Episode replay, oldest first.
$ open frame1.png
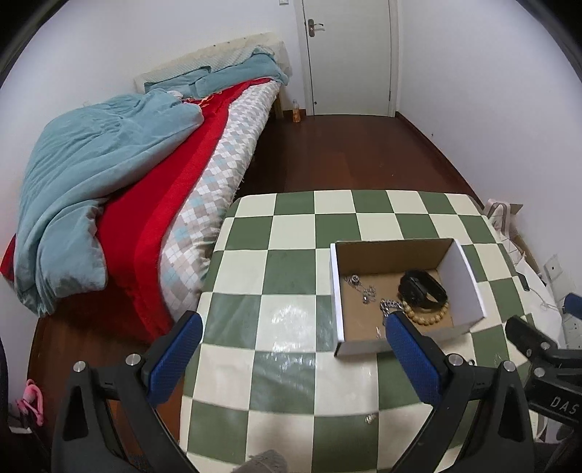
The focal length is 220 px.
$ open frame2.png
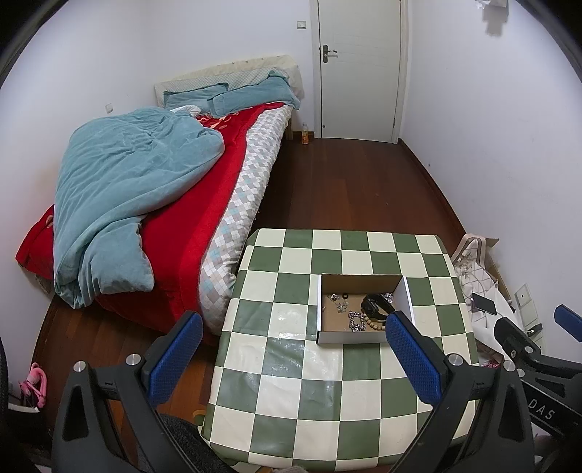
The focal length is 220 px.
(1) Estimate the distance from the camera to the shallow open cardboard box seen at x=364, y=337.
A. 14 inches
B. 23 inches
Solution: A.
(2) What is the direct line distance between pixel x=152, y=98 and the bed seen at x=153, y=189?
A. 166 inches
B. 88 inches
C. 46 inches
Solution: B.
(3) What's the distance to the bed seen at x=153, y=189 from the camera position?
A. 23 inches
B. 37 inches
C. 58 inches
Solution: A.
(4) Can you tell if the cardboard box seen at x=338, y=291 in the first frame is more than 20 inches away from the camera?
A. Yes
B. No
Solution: B.
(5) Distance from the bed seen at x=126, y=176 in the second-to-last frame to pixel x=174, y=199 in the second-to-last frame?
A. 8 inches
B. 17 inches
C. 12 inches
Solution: A.
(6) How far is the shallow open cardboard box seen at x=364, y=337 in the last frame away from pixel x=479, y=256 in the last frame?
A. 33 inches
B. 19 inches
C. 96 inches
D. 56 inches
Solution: A.
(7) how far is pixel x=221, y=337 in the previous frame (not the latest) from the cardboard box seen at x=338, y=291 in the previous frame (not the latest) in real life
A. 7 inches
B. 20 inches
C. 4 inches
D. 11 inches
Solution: A.
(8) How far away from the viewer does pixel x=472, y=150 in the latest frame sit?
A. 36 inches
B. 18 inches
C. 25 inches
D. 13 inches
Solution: A.
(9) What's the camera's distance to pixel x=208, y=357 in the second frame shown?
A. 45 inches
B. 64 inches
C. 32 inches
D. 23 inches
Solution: C.
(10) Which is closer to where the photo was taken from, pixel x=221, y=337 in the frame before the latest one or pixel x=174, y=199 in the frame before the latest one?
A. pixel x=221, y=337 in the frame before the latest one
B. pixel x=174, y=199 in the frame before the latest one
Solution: A.
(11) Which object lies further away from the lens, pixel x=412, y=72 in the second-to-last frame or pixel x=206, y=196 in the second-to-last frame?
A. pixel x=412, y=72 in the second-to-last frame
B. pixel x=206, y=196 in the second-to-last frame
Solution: A.
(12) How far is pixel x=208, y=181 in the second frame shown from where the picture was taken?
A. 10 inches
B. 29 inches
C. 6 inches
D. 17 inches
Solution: B.
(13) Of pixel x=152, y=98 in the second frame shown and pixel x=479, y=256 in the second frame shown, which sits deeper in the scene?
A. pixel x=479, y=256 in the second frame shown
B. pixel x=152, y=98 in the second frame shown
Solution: B.
